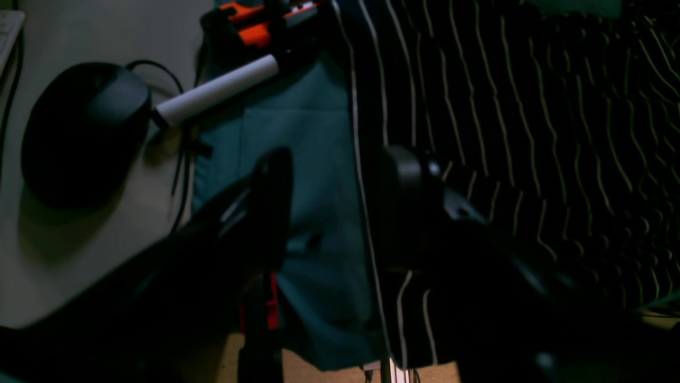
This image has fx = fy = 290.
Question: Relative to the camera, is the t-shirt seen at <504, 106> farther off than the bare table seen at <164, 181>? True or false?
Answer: True

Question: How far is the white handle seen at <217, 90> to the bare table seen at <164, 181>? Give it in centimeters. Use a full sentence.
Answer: The distance of the white handle seen at <217, 90> from the bare table seen at <164, 181> is about 8.1 cm.

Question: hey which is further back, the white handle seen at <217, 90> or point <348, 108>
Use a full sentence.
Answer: Between the white handle seen at <217, 90> and point <348, 108>, the more distant from the lens is point <348, 108>.

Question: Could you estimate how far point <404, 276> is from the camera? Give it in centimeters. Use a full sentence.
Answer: Point <404, 276> appears at a camera distance of 23.8 cm.

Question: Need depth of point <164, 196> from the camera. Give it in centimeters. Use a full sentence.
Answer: The estimated depth of point <164, 196> from the camera is 22.1 cm.

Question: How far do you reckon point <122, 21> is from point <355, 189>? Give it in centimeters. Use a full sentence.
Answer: From point <122, 21> to point <355, 189> it is 23.9 cm.

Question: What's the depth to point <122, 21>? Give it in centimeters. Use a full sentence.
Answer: Point <122, 21> is at a depth of 23.6 cm.

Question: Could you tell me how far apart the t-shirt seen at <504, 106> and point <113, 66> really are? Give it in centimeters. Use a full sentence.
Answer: The distance of the t-shirt seen at <504, 106> from point <113, 66> is about 33.9 cm.

